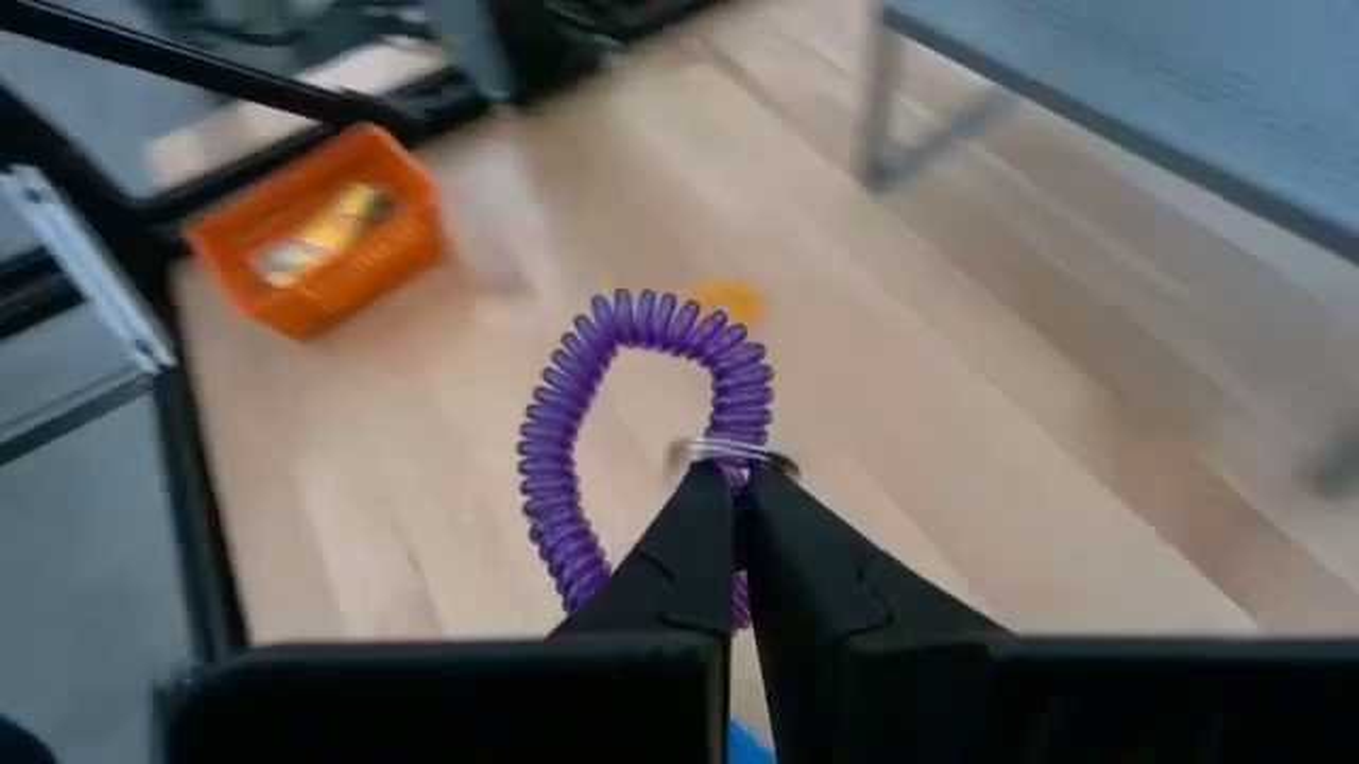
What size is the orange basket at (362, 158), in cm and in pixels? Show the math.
True size ≈ 15.2 cm
Edge pixels: (227, 296), (426, 174)
Size in the image = √((426 - 227)² + (296 - 174)²) = 233 px
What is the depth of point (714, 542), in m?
0.08
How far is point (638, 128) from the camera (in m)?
0.56
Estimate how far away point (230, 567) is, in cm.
39.9
